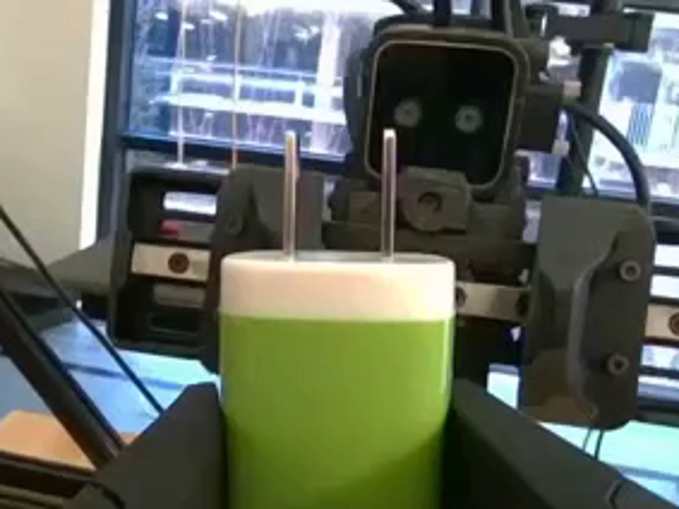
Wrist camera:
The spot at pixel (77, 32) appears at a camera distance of 122.6 inches.
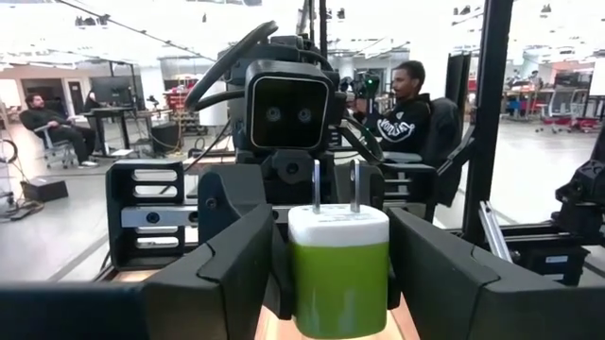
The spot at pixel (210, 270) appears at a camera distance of 2.5 inches.
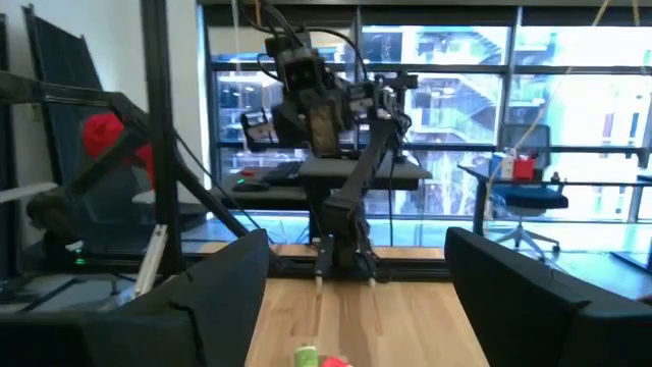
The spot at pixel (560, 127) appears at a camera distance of 138.3 inches.
